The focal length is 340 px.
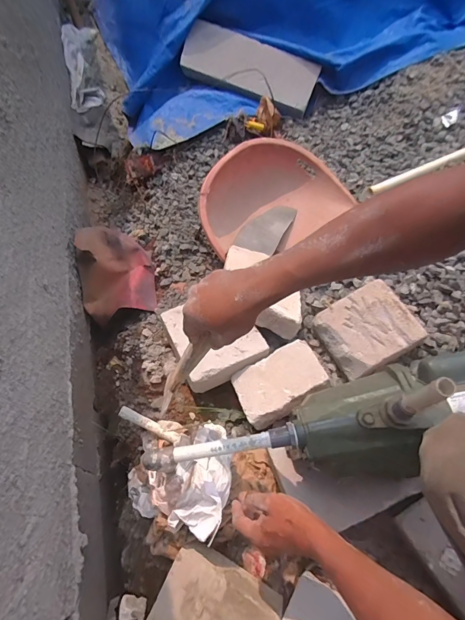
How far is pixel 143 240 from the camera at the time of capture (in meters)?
1.149

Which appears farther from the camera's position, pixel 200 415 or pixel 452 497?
pixel 200 415

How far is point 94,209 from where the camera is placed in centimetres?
142.7

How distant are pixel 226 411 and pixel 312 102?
47.11 inches

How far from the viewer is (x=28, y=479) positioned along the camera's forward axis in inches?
19.56

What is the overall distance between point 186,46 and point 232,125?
376 millimetres

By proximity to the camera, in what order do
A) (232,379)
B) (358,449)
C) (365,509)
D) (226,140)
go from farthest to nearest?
(226,140)
(232,379)
(365,509)
(358,449)

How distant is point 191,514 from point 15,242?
576 mm

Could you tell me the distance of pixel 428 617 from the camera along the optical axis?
0.292 meters

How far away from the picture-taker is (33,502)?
49.4cm

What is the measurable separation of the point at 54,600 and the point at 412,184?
71.3cm

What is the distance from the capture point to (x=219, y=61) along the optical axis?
1.273 meters

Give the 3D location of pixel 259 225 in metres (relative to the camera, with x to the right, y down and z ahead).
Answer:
(0.080, -0.248, 0.993)

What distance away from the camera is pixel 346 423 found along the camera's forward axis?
0.512 m

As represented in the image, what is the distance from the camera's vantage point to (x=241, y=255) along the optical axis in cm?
87.0

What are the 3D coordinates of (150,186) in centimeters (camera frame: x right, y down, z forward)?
(-29.7, -44.9, 123.2)

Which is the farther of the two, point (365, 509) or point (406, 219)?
point (365, 509)

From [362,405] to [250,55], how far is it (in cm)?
130.9

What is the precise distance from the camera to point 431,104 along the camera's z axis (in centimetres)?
106.5

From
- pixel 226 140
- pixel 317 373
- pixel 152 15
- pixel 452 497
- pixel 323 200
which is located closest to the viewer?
pixel 452 497

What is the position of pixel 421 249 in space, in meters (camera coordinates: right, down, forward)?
(0.175, -0.056, 0.314)

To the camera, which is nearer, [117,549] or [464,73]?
[117,549]

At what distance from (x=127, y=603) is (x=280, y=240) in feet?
2.906
